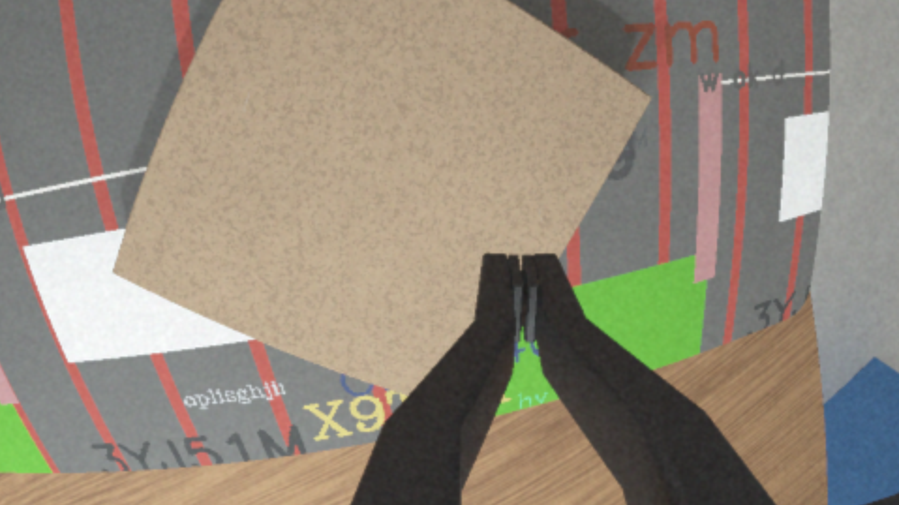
In this wrist-cam shot, is the box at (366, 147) on the left or the right side of the fingers?

left

Determine whether pixel (12, 158) or pixel (667, 4) is closer to the gripper's fingertip.

pixel (667, 4)

From the tips of the fingers, how far forward along the approach axis is the box (centimeters)? Leave out the unit.

7.4

wrist cam: the box above or below the jaws' center line, how far
Report lengths in centimeters. Leave out the unit. Count up as positive.

1.4

